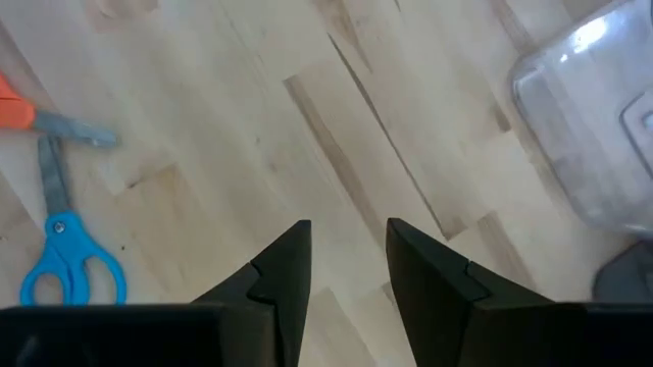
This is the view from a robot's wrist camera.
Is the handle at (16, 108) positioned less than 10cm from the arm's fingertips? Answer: No
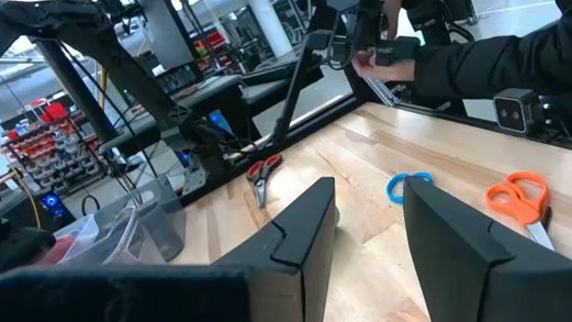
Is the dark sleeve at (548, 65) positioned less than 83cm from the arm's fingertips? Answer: Yes
